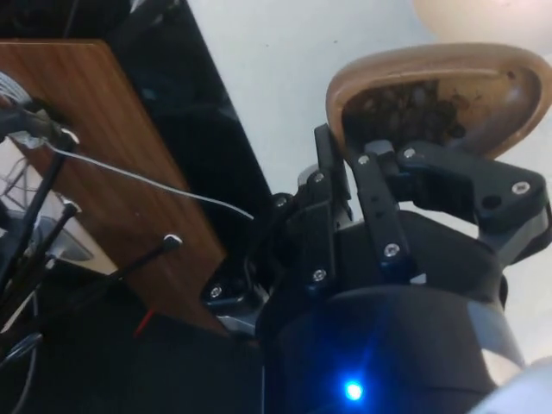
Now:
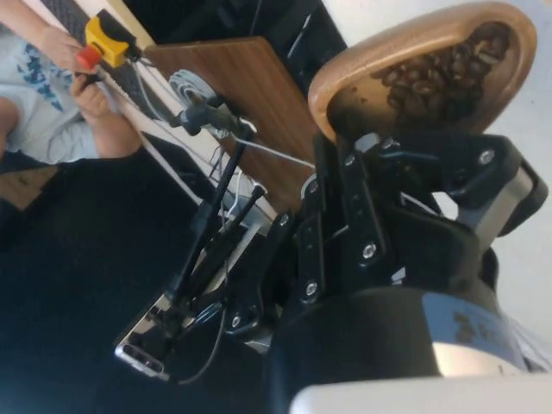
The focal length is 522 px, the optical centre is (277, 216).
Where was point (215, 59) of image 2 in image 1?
[37, 60]
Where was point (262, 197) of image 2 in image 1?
[73, 218]
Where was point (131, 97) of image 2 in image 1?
out of view
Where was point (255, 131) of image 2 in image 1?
[77, 142]
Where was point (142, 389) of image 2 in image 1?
out of view
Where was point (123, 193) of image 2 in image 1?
out of view
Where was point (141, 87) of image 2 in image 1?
out of view
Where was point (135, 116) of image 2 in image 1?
out of view
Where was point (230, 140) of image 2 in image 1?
[45, 150]
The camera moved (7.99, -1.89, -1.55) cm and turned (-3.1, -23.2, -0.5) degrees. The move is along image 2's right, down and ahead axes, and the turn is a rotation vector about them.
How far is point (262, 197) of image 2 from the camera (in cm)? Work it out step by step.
Same point in image 1: (73, 218)
Lens distortion: small
Corrected for the turn = (73, 218) rotated by (3.1, 23.2, 0.5) degrees = (294, 189)
Disparity in x = 294 - 262 = 32 px
Pixels from centre = 294 - 277 = 17 px
Depth = (focal length · move right - pixels from centre · move ahead) / disparity = (522 · 7.99 - 17 · (-1.55)) / 32 = (4170.78 - (-26.35)) / 32 = 4197.13 / 32 = 131.2 cm
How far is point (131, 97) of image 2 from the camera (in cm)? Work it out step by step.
Same point in image 1: out of view, so can't triangulate
Estimated depth ≈ 129.4 cm
